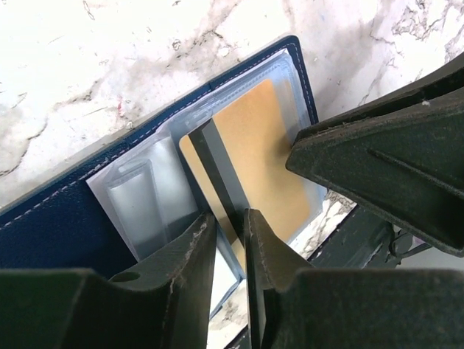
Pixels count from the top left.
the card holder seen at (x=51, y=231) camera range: 0.105 m
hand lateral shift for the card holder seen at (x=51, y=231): left by 0.058 m
